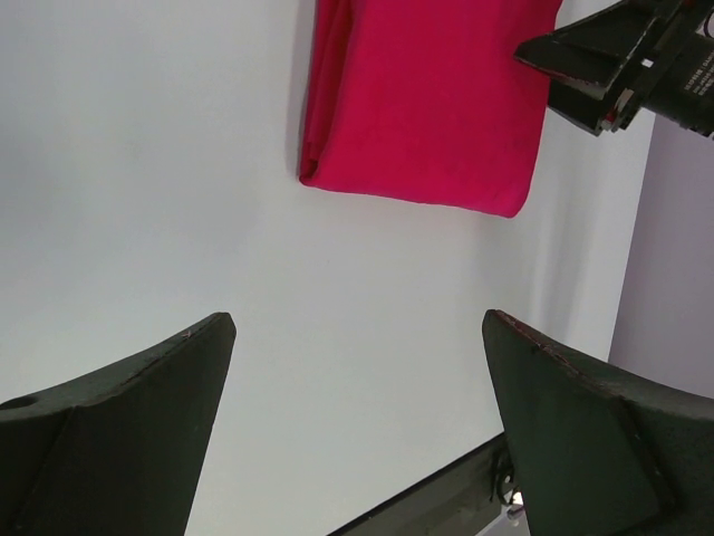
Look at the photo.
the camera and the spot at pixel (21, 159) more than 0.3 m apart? nope
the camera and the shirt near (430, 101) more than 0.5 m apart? nope
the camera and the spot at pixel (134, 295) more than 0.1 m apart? yep
